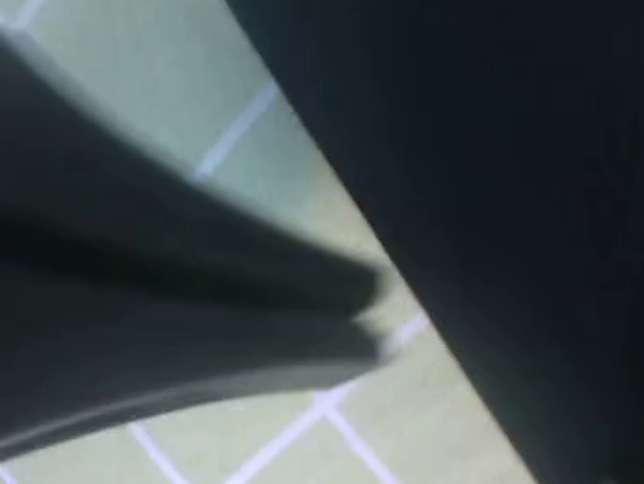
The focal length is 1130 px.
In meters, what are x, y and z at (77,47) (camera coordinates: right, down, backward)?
(-0.049, -0.038, -0.226)

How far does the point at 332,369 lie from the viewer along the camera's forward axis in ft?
0.55

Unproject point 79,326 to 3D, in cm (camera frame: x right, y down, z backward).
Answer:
(-3.0, 1.0, -13.9)

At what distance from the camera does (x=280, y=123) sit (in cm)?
20.7

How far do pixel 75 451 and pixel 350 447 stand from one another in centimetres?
6.8

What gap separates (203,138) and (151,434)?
0.06 m

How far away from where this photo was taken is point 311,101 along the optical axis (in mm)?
199

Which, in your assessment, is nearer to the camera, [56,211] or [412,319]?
[56,211]

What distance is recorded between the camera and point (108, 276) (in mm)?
143

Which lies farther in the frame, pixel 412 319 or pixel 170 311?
pixel 412 319

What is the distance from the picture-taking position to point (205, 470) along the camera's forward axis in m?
0.23

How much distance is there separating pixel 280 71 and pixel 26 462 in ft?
0.36

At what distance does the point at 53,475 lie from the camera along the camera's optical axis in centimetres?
24.6

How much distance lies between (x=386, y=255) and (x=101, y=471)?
8.5 cm

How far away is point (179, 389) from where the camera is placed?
0.15 metres

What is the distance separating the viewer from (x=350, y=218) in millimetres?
202

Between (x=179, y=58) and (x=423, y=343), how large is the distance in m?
0.07

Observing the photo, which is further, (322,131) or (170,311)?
(322,131)

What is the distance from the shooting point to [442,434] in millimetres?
200

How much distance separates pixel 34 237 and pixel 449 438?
92 millimetres

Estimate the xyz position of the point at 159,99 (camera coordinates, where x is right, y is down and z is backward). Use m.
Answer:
(-0.031, -0.027, -0.219)
